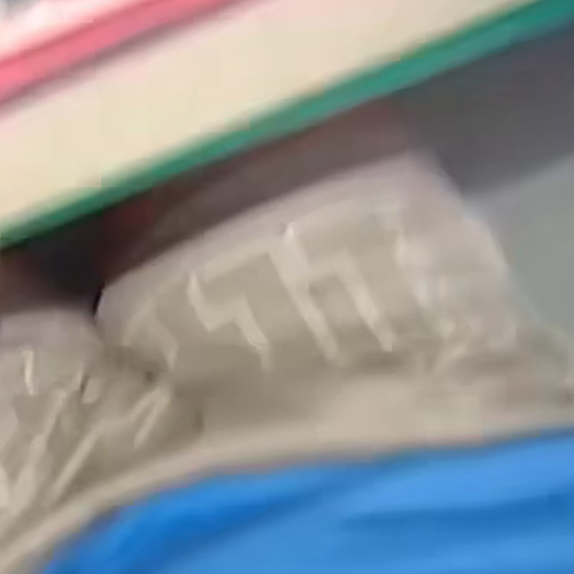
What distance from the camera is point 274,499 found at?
1.271 ft

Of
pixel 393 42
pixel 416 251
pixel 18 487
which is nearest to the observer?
pixel 393 42

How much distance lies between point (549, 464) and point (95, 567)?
184 millimetres

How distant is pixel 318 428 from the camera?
40.8 centimetres

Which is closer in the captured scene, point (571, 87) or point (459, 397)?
point (459, 397)

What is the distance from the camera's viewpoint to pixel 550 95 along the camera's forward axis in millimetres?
1121

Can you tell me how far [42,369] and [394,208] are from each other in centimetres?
17.0

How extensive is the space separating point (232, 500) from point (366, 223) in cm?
13.2

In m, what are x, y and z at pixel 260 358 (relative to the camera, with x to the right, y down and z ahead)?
(-0.011, 0.030, 0.428)

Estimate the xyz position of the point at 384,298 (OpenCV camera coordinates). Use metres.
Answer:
(0.040, 0.005, 0.429)

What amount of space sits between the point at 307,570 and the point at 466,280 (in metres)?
0.151

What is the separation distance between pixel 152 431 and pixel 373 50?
19.8 cm

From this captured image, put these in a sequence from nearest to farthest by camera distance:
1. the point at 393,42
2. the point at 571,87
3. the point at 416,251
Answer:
the point at 393,42, the point at 416,251, the point at 571,87

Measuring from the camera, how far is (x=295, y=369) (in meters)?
0.423

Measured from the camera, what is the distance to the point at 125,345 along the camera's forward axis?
47.6 cm

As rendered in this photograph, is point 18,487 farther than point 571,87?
No

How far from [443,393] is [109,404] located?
0.139 metres

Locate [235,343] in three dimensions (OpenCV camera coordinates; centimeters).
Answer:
(-2.2, 2.5, 43.3)

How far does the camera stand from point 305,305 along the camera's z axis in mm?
428

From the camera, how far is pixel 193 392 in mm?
430

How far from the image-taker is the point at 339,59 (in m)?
0.292

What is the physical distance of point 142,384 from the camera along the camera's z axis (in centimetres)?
43.5
